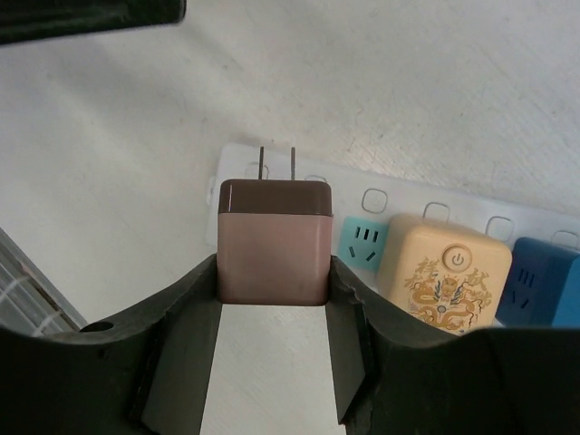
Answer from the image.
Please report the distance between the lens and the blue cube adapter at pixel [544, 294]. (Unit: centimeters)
19.0 centimeters.

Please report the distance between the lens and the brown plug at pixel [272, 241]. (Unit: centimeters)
12.5 centimeters.

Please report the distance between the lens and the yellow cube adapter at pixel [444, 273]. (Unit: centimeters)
18.4 centimeters.

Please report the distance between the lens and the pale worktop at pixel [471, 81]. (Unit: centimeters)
25.4 centimeters.

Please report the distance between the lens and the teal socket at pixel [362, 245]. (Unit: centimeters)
24.7 centimeters.

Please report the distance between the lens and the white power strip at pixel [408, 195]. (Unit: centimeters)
24.0 centimeters.

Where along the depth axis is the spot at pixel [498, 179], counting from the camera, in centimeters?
25.8 centimeters.

